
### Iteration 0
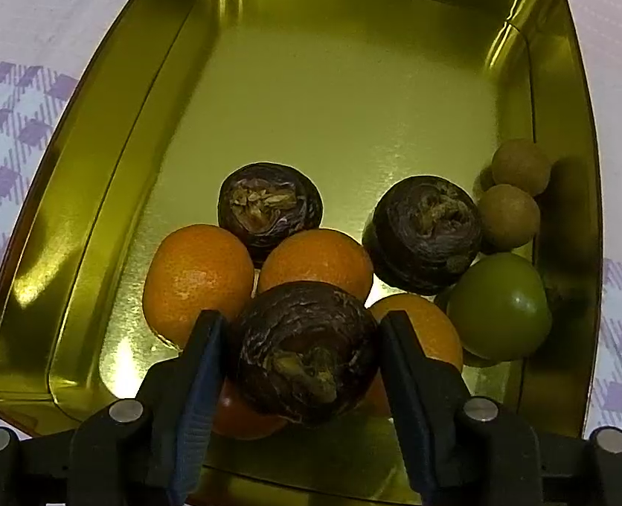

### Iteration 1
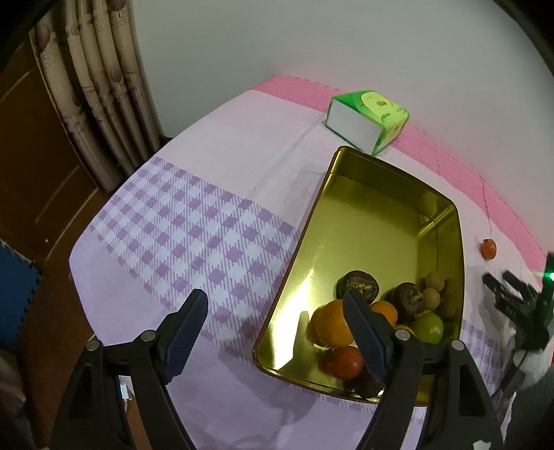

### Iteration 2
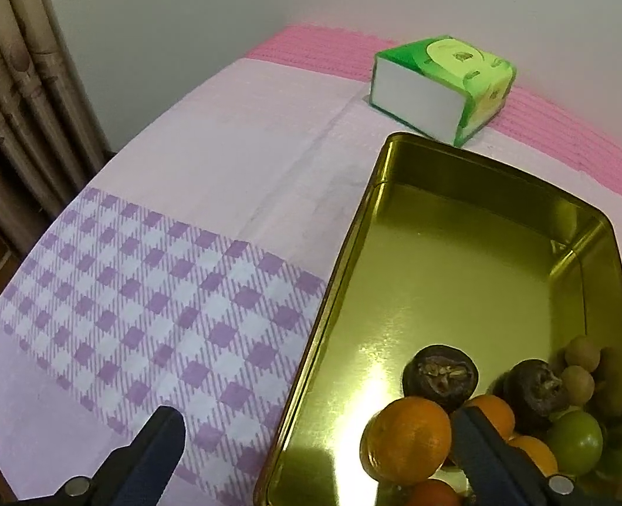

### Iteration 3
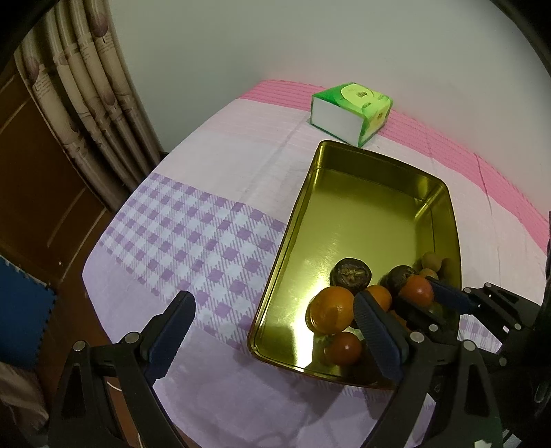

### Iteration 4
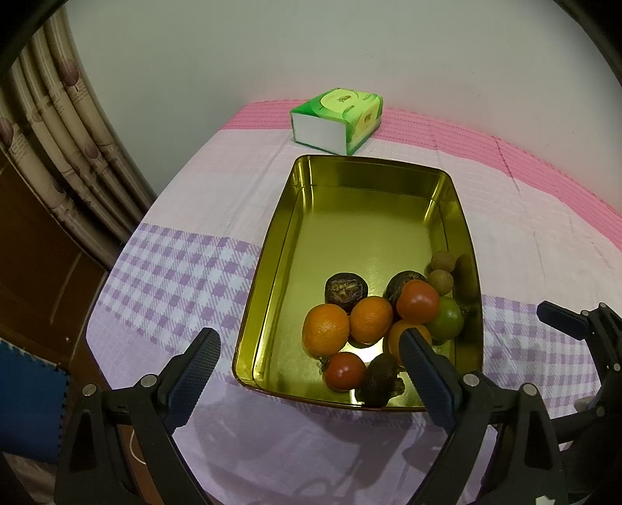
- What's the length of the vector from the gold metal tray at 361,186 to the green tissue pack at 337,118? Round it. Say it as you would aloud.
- four inches
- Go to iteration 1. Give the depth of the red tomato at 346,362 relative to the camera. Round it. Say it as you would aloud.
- five inches
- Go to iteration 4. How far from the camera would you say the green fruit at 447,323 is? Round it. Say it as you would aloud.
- six inches
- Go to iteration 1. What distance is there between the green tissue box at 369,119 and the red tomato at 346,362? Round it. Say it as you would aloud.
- twelve inches
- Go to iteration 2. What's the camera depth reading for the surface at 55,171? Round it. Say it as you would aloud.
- thirty-three inches
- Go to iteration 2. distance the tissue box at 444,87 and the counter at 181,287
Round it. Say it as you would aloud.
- ten inches
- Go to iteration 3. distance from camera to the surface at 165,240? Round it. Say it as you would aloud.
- nine inches
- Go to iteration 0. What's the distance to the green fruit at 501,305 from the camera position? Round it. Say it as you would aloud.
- five inches
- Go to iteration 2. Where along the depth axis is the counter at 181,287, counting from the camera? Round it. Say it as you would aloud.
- eight inches
